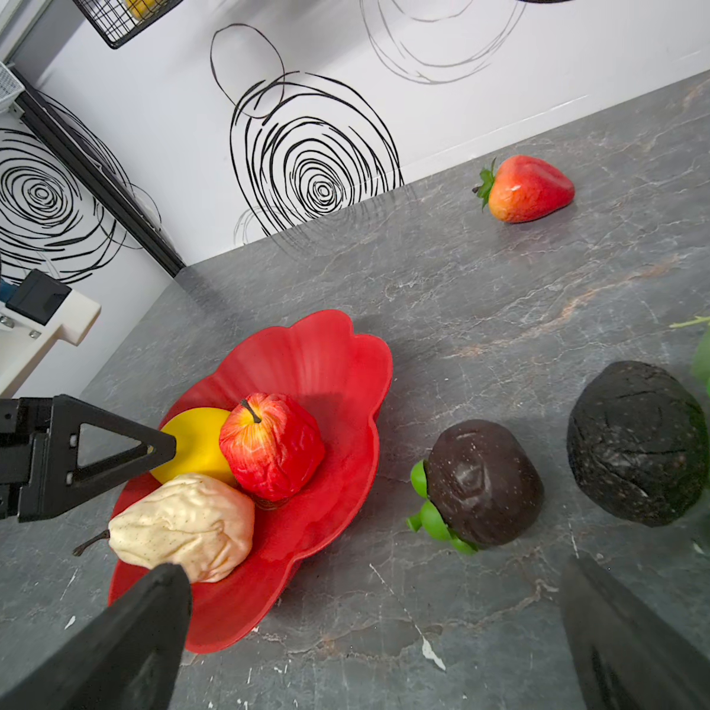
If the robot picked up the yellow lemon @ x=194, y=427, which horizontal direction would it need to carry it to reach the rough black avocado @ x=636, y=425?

Right.

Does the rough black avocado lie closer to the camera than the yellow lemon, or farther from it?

Closer.

